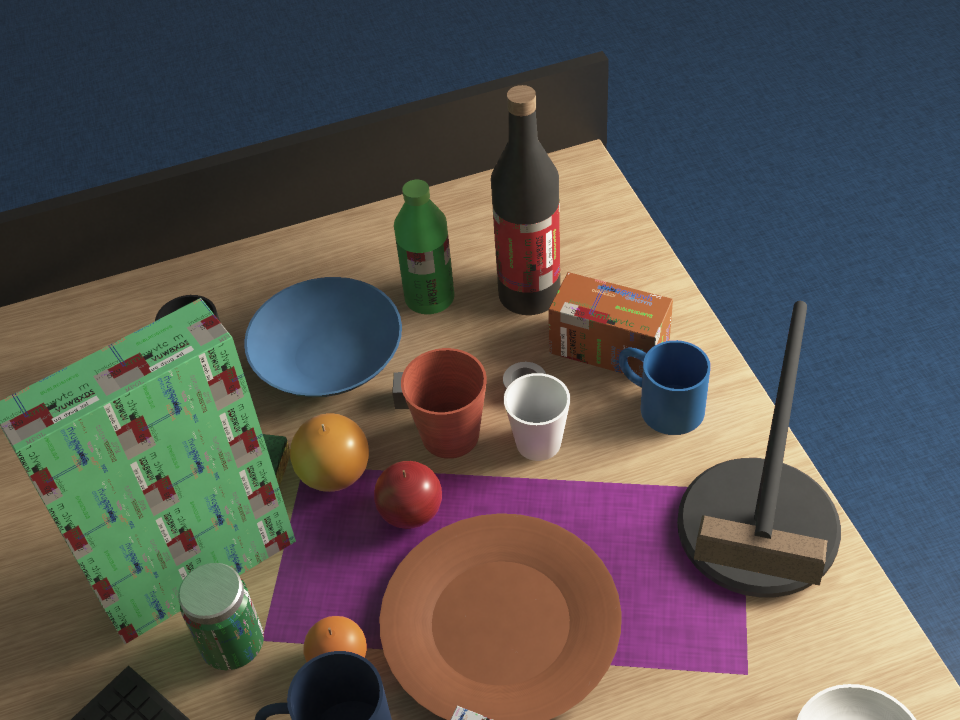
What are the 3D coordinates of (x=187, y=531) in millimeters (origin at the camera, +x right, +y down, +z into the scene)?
(-281, 165, 1223)

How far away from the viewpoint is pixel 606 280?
1563 millimetres

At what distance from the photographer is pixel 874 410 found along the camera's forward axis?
2.54m

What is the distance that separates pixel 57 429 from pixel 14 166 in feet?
7.74

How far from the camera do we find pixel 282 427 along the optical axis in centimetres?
144.4

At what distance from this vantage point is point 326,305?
1540mm

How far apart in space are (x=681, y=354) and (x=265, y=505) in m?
0.48

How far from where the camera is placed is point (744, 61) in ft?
10.79

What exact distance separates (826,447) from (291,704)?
63.52 inches

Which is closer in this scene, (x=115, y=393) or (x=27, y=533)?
(x=115, y=393)

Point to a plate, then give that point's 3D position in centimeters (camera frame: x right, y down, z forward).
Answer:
[500, 619], at (2.0, 25.8, 126.6)

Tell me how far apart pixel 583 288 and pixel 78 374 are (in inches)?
23.55

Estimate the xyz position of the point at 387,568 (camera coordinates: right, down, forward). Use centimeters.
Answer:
(-9.6, 21.5, 131.6)

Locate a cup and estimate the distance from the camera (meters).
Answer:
(446,392), 1.418 meters

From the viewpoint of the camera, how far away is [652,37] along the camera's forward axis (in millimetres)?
3378

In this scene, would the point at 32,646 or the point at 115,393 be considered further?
the point at 32,646

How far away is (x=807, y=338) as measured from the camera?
267.3 centimetres

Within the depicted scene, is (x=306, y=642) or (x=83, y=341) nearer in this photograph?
(x=306, y=642)

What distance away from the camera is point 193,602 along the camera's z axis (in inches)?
46.54
